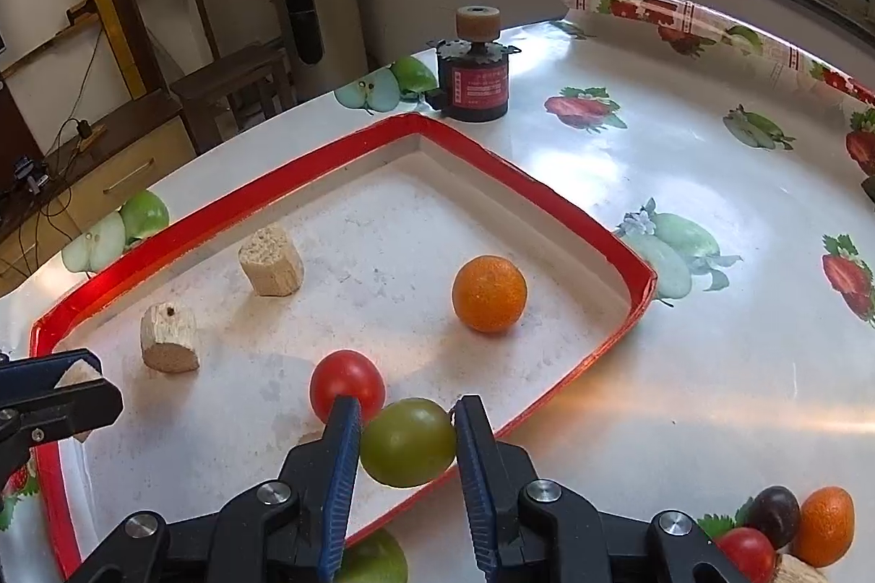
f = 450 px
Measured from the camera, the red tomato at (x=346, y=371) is 17 centimetres away.
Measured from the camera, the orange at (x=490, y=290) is 19 centimetres away.
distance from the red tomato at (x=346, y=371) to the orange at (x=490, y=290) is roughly 7 centimetres
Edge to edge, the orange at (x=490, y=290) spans 3 centimetres.
